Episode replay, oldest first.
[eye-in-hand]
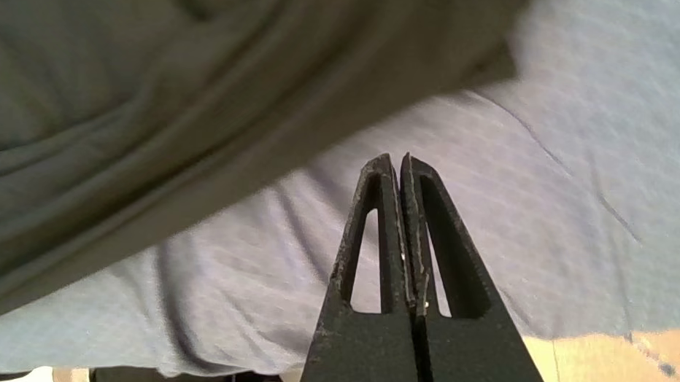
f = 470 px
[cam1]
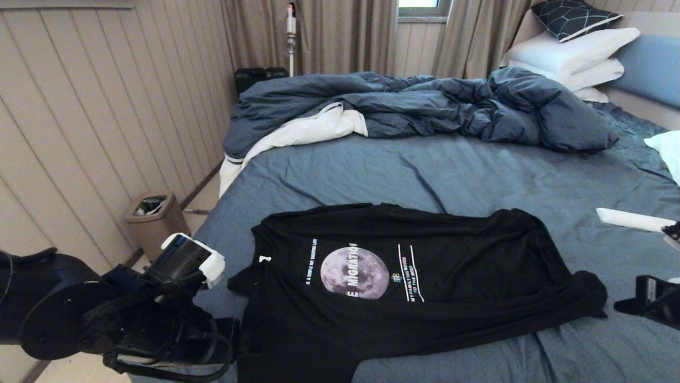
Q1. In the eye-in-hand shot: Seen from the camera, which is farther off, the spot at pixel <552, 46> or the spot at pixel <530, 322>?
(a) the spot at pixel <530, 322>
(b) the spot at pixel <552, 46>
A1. (a)

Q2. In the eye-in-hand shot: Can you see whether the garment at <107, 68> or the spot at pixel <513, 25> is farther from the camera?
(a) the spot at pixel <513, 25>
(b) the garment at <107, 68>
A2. (b)

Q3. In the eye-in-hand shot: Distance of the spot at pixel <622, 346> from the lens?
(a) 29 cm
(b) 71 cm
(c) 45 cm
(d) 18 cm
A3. (b)

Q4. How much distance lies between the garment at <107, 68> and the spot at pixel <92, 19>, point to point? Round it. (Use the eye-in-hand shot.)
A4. 2 cm

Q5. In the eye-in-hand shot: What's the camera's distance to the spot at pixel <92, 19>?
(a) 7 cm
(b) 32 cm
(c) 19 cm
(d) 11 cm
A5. (c)

